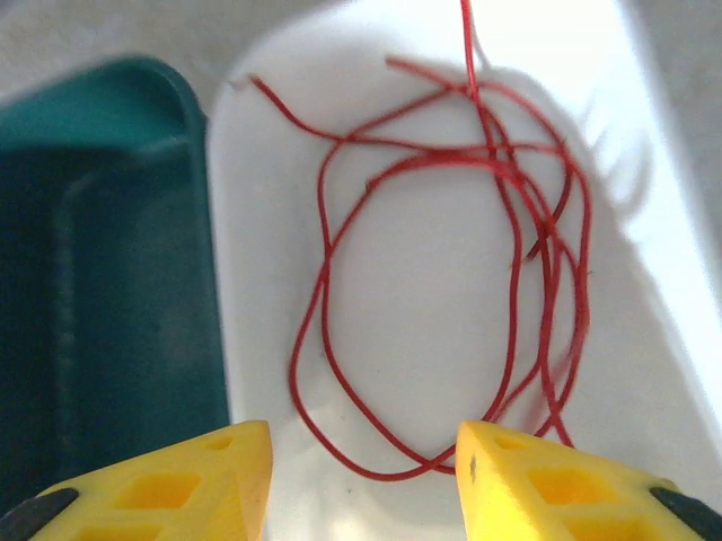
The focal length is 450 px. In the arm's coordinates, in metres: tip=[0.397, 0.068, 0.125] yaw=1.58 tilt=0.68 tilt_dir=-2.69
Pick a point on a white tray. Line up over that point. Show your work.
White tray: at (420, 316)
Going straight down, the gripper lands at: (447, 389)
Error right in the image ≈ -0.011 m
Error up in the image ≈ 0.034 m
Image right, in the arm's axes = (cos(yaw), sin(yaw)) = (cos(1.58), sin(1.58)) = (-0.009, 1.000)
Image up, in the arm's axes = (-sin(yaw), cos(yaw)) = (-1.000, -0.009)
Move = error right × image right + error up × image up = -0.011 × (-0.009, 1.000) + 0.034 × (-1.000, -0.009) = (-0.034, -0.011) m
Goal = tip + move = (0.397, 0.068) + (-0.034, -0.011) = (0.363, 0.057) m
Distance to move = √((-0.034)² + (-0.011)²) = 0.036 m
Lined up before moving (within 0.02 m)? 0.036 ≥ 0.02, so no
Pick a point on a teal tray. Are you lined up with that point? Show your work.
Teal tray: at (111, 355)
Going straight down, the gripper lands at: (447, 389)
Error right in the image ≈ -0.197 m
Error up in the image ≈ 0.016 m
Image right, in the arm's axes = (cos(yaw), sin(yaw)) = (cos(1.58), sin(1.58)) = (-0.009, 1.000)
Image up, in the arm's axes = (-sin(yaw), cos(yaw)) = (-1.000, -0.009)
Move = error right × image right + error up × image up = -0.197 × (-0.009, 1.000) + 0.016 × (-1.000, -0.009) = (-0.014, -0.197) m
Goal = tip + move = (0.397, 0.068) + (-0.014, -0.197) = (0.383, -0.129) m
Distance to move = √((-0.014)² + (-0.197)²) = 0.197 m
Lined up (within 0.02 m)? 0.197 ≥ 0.02, so no
